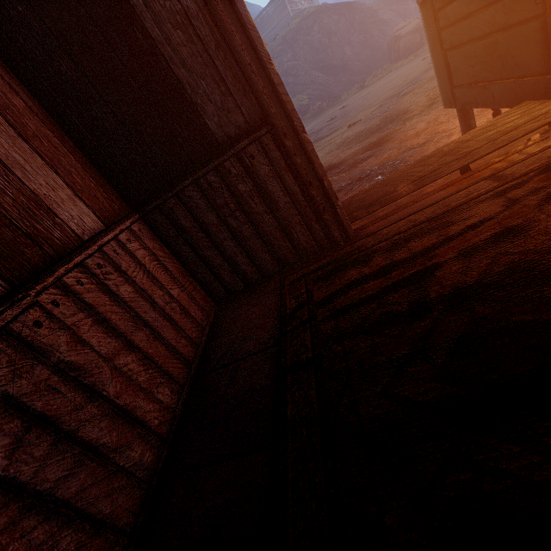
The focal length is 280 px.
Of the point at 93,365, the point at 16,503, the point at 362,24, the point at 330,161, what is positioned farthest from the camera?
the point at 362,24

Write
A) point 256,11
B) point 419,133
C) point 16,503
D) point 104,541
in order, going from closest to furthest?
1. point 16,503
2. point 104,541
3. point 419,133
4. point 256,11

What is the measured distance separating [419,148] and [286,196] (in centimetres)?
466

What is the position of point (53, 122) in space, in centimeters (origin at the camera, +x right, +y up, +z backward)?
(-121, 83, -150)

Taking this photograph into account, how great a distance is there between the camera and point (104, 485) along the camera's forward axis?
3.08 feet

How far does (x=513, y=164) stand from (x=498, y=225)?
56 centimetres

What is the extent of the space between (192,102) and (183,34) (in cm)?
27

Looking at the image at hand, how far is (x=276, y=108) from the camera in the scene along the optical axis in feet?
4.50

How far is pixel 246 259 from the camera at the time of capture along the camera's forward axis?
6.14 feet

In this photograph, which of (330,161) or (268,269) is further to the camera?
(330,161)

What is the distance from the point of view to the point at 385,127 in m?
7.56

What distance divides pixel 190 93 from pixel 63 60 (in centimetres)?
63

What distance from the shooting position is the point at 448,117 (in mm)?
5473

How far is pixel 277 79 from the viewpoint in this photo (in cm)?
132

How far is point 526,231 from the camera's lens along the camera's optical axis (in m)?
1.06

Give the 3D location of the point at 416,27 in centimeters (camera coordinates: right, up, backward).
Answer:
(987, 1741, -1931)

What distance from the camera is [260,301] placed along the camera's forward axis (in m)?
1.79

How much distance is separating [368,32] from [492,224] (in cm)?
3635

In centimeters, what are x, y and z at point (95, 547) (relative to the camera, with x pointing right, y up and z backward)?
(-55, -84, -85)

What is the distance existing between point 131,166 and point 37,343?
1.11 m

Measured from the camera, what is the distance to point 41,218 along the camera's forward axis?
3.94 ft

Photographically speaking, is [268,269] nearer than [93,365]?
No

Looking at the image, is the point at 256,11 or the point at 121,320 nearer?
the point at 121,320
